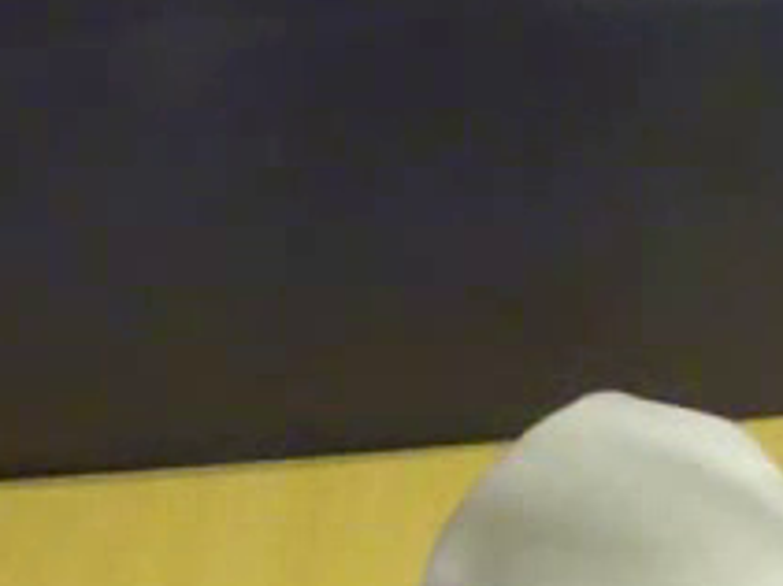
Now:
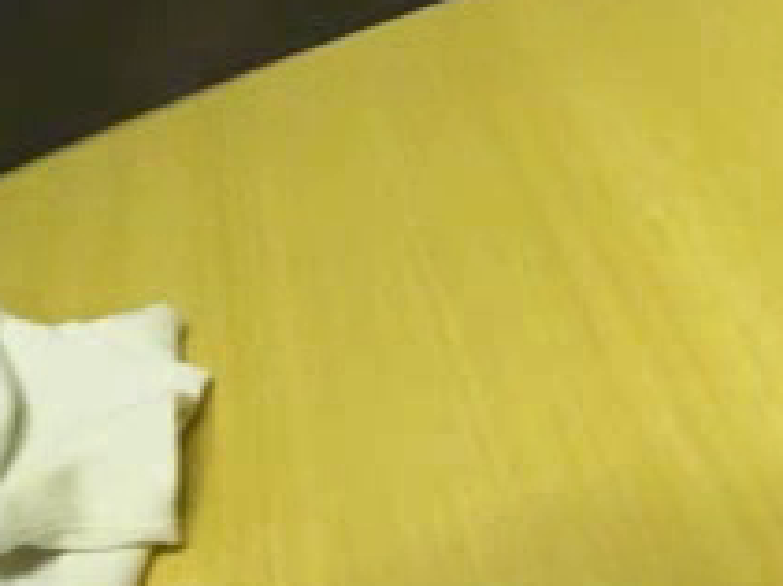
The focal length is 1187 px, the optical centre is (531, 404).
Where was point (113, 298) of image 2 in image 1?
out of view
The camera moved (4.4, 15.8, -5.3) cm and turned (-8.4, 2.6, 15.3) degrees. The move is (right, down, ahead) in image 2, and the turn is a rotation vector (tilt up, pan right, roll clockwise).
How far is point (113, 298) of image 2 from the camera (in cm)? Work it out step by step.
Same point in image 1: out of view, so can't triangulate
Depth by eye: about 45.0 cm
